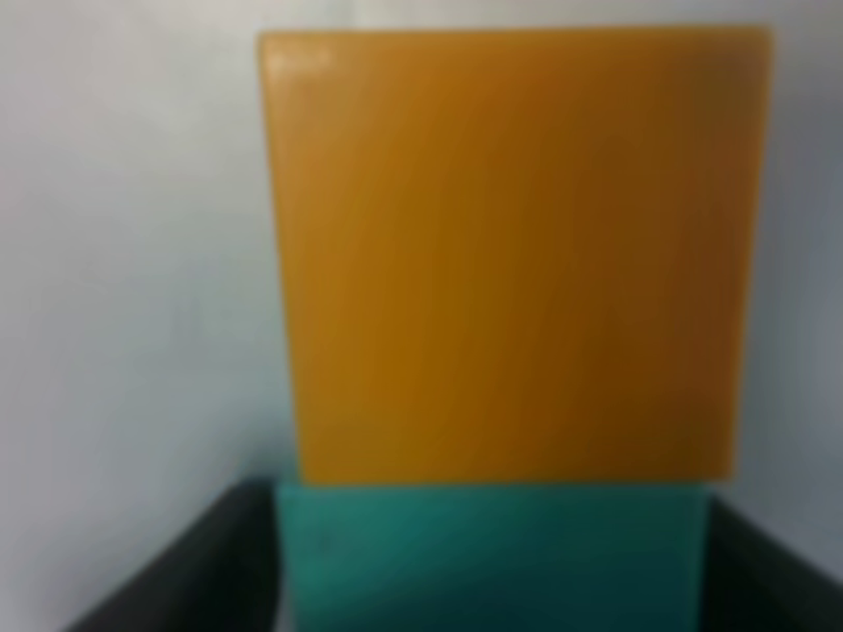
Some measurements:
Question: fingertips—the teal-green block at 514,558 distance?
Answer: ~3.3cm

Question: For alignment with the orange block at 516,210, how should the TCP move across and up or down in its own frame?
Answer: 0.5cm right, 5.4cm up

